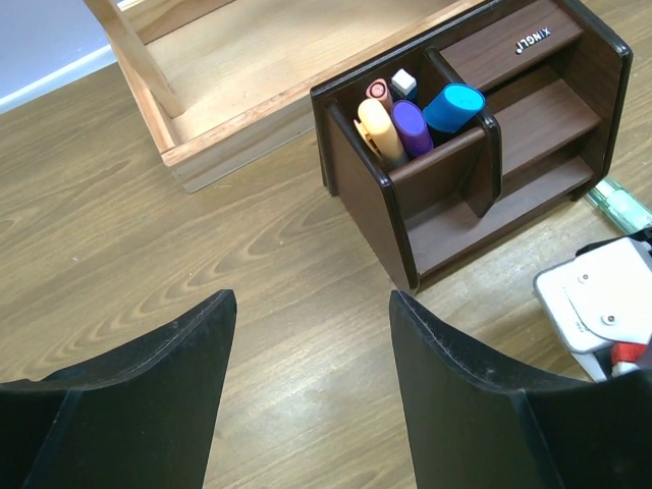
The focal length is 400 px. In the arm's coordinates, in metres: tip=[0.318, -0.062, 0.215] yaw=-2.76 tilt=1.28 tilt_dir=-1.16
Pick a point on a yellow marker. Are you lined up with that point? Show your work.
Yellow marker: at (376, 128)
Spot straight below the gripper: (350, 365)
Error right in the picture ≈ 0.029 m
Error up in the picture ≈ 0.106 m
Picture right, in the arm's axes = (cos(yaw), sin(yaw)) = (cos(-2.76), sin(-2.76)) = (-0.928, -0.372)
Picture up, in the arm's axes = (-sin(yaw), cos(yaw)) = (0.372, -0.928)
Move = error right × picture right + error up × picture up = 0.029 × (-0.928, -0.372) + 0.106 × (0.372, -0.928) = (0.013, -0.109) m
Goal = tip + move = (0.318, -0.062) + (0.013, -0.109) = (0.331, -0.171) m
Distance to move = √(0.013² + (-0.109)²) = 0.110 m
Lined up (within 0.02 m)? 0.110 ≥ 0.02, so no
